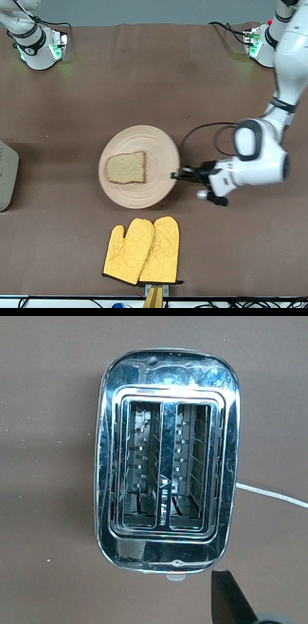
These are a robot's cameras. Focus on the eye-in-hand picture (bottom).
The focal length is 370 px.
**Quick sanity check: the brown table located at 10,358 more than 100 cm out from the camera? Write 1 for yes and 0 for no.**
0

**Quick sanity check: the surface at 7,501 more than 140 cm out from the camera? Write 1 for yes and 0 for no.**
0

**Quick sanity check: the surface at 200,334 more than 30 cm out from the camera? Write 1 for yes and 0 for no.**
1

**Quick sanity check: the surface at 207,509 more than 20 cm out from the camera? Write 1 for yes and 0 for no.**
1

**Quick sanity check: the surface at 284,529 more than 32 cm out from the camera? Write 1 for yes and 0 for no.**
1

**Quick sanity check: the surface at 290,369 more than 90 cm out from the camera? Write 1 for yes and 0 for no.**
0

